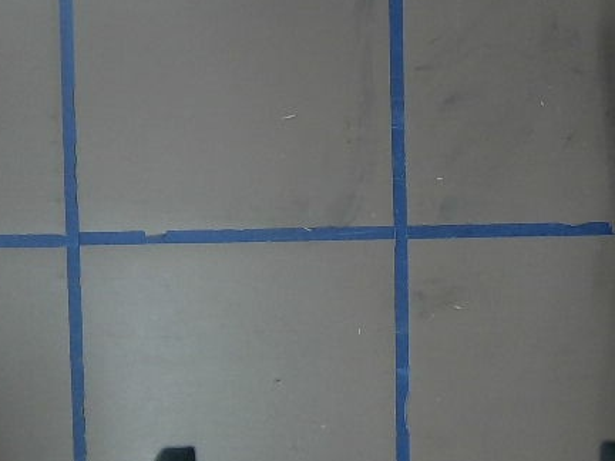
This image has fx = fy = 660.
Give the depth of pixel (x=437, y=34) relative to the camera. 46.8 cm, roughly.
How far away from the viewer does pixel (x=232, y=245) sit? It's about 49.2 cm away.
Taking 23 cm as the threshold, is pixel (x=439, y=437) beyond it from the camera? Yes.
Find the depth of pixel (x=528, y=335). Around 47.6 cm.
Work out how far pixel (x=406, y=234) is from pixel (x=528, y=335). Estimated: 11.6 cm.
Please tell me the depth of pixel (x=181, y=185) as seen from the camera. That's 49.2 cm.
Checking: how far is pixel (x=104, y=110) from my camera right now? Its depth is about 49.4 cm.
